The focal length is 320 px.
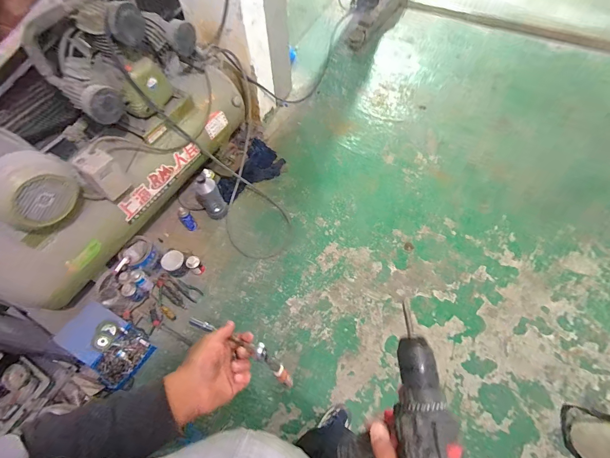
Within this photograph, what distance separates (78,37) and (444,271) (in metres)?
1.915

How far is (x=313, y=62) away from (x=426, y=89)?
87.6 cm

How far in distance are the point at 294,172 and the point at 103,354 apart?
4.312ft

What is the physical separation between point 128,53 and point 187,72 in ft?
1.489

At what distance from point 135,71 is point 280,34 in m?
0.960

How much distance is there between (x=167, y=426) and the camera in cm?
41.2

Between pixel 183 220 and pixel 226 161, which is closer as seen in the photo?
pixel 183 220

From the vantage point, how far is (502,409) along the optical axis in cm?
128.7

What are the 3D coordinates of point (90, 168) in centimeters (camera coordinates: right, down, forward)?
(-73.3, -20.6, 108.1)

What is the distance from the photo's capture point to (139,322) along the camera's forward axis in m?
1.459

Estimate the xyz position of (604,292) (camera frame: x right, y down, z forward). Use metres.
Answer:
(1.429, 0.305, 1.512)

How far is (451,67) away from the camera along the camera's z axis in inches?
95.71

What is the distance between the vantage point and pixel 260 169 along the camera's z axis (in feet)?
6.177

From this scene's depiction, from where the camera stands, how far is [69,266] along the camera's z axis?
119.5 cm

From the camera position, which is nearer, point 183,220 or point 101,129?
point 101,129

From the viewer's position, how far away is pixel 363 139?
2056mm

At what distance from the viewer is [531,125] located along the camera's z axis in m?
2.236

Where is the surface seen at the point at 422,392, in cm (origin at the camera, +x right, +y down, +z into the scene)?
(12.1, 16.9, 32.7)

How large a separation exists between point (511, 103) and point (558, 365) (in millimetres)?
1818

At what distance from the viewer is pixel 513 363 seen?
1370mm
